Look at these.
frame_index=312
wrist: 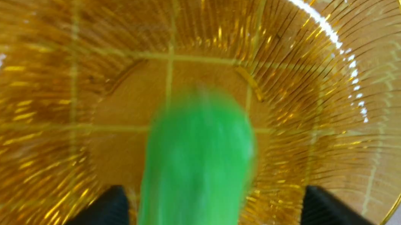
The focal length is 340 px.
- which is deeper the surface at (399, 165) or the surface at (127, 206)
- the surface at (399, 165)
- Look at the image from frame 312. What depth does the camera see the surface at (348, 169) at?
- 0.230 metres
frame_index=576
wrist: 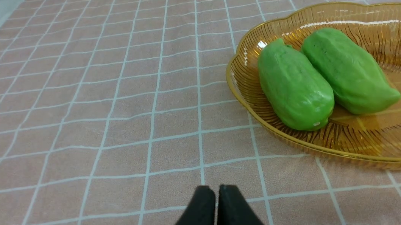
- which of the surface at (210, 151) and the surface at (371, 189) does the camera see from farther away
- the surface at (210, 151)
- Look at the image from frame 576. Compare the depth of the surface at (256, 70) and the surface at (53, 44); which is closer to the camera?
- the surface at (256, 70)
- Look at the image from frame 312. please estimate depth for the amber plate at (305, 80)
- 0.212 metres
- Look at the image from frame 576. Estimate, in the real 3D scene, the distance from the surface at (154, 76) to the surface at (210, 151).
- 0.147 metres
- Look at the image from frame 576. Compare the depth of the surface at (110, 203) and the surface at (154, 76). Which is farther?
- the surface at (154, 76)
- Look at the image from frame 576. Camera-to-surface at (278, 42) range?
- 0.362 metres
